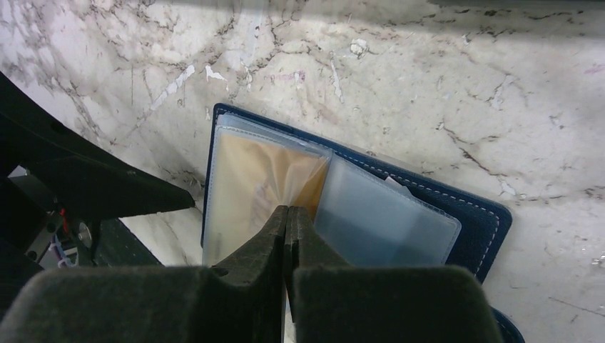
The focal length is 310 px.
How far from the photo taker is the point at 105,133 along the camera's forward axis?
291 millimetres

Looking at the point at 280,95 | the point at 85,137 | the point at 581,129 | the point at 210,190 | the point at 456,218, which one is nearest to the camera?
the point at 581,129

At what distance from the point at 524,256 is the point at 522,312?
0.074 ft

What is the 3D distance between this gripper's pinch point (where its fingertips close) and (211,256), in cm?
7.6

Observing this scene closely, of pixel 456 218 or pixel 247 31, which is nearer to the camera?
pixel 456 218

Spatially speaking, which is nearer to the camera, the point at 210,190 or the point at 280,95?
the point at 280,95

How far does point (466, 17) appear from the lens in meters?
0.109

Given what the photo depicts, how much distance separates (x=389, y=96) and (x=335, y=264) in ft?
0.262

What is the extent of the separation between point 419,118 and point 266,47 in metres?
0.088

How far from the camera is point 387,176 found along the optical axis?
0.442 feet

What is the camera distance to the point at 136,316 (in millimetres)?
30

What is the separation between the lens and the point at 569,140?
99 mm

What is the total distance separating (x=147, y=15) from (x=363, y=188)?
19.9cm

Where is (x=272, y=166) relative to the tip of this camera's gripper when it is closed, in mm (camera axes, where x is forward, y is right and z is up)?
(5, -9, 22)

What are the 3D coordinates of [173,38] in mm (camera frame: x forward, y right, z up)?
(205, -88, 90)

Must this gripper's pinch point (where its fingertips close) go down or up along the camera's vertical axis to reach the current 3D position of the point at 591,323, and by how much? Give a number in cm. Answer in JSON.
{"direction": "down", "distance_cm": 3.2}

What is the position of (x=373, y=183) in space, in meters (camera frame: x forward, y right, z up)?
(0.135, 0.030, -0.004)

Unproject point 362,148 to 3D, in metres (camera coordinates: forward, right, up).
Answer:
(0.141, 0.026, 0.012)

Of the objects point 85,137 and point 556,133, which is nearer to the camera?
point 556,133

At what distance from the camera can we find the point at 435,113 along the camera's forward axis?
12.0cm

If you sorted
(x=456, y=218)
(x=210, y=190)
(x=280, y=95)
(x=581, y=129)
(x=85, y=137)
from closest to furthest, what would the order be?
1. (x=581, y=129)
2. (x=456, y=218)
3. (x=280, y=95)
4. (x=210, y=190)
5. (x=85, y=137)

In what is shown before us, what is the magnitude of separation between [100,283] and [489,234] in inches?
4.85

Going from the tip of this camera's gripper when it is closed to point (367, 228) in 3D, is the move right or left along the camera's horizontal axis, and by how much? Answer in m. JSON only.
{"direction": "right", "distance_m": 0.035}

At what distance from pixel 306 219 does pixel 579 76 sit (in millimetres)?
101

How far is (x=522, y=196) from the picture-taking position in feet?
0.357

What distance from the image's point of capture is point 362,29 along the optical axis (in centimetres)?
13.1

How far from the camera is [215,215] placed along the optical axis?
18.3 centimetres
